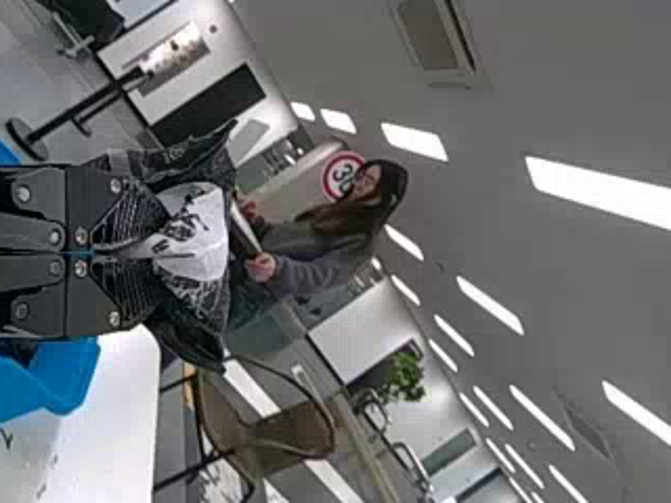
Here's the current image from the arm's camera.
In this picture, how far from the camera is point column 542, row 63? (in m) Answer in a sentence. From the lens, point column 542, row 63 is about 2.58 meters away.
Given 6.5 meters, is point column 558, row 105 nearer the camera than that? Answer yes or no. Yes.
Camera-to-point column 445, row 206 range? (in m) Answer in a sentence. Along the camera's viewing axis, point column 445, row 206 is 4.85 meters out.
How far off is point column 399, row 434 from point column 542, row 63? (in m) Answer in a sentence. Taking depth into account, point column 542, row 63 and point column 399, row 434 are 6.65 meters apart.
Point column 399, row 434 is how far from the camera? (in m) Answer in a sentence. The distance from the camera to point column 399, row 434 is 7.76 meters.
